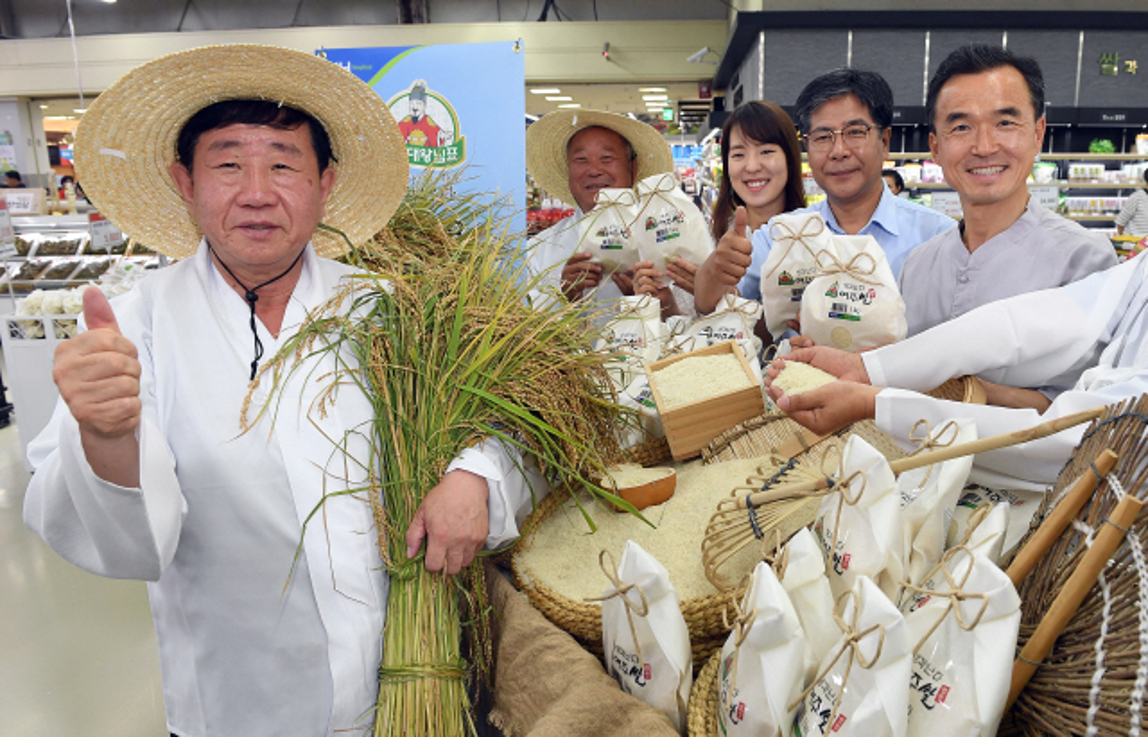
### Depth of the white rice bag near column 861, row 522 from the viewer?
About 137.3cm.

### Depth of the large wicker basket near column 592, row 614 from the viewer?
About 158.1cm.

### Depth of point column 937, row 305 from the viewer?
About 216.6cm.

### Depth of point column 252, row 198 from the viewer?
About 172.2cm.

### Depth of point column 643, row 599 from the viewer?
About 138.4cm.

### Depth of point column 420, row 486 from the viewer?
About 171.9cm.

